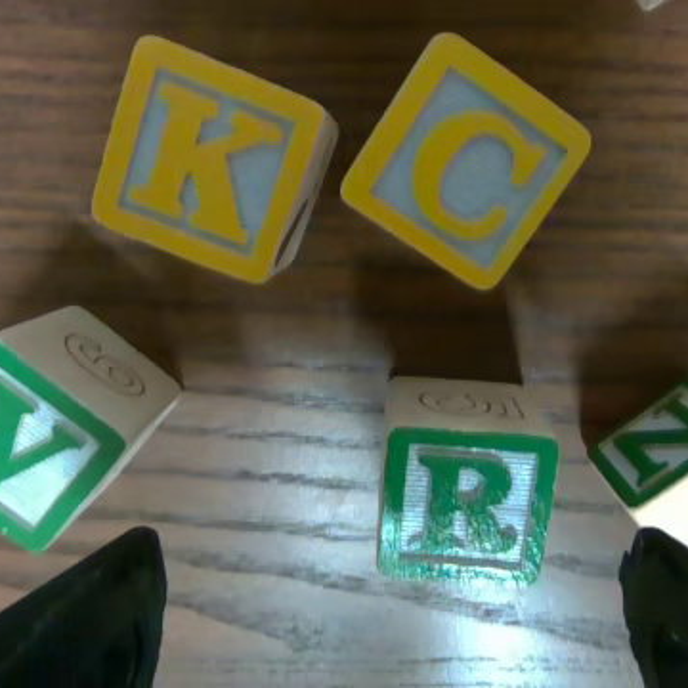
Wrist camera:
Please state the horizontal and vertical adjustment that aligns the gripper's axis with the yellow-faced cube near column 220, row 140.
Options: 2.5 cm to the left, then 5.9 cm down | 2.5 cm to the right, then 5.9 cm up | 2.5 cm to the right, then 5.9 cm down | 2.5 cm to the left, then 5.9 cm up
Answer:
2.5 cm to the left, then 5.9 cm up
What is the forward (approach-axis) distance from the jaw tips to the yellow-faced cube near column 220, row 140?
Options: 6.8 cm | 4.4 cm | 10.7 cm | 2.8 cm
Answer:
2.8 cm
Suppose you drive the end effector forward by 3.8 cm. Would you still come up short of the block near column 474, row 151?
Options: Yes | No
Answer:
No
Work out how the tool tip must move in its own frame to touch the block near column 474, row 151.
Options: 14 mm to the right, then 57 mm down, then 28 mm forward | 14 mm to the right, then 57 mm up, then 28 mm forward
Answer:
14 mm to the right, then 57 mm up, then 28 mm forward
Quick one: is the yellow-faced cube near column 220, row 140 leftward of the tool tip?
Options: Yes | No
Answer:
Yes
